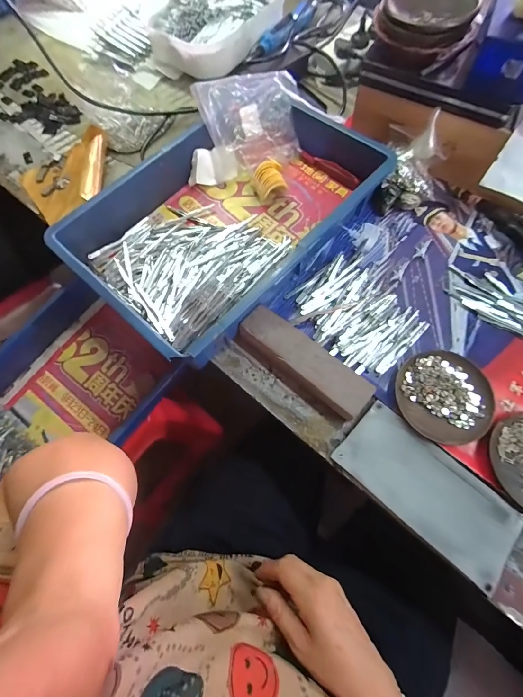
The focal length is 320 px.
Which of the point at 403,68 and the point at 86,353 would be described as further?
the point at 86,353

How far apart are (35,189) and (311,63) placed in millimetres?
595

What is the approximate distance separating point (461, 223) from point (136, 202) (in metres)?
0.515

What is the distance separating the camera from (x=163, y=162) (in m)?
0.488

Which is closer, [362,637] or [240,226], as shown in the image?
[362,637]

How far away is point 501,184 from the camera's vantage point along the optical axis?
445 mm

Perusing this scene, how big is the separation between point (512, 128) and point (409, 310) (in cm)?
28.6

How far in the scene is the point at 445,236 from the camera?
50.5 cm

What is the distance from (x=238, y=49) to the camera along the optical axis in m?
0.631

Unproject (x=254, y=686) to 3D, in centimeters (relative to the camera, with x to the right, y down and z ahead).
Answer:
(-0.5, 27.0, 25.4)

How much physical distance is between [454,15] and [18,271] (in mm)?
888

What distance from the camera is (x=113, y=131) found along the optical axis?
1.929 feet

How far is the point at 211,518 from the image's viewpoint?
0.588 metres

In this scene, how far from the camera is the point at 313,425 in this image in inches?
15.86

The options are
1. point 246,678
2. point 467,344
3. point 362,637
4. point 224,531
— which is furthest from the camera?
point 224,531

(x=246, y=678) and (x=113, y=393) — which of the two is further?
(x=113, y=393)

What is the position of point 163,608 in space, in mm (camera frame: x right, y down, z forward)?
(-88, 233, 285)

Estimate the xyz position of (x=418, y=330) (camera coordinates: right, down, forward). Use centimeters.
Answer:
(21.6, -2.4, 43.9)

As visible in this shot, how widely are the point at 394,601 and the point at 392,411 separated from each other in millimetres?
248

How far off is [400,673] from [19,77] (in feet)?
4.190

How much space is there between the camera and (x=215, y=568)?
0.359m

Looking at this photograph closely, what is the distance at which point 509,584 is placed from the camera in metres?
0.332

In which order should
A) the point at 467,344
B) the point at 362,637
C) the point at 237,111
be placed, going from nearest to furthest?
1. the point at 362,637
2. the point at 467,344
3. the point at 237,111
